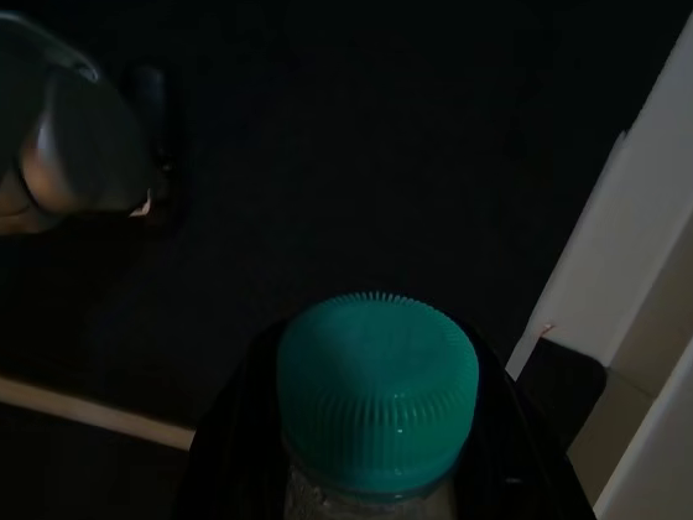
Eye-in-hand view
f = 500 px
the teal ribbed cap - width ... 2.7 centimetres
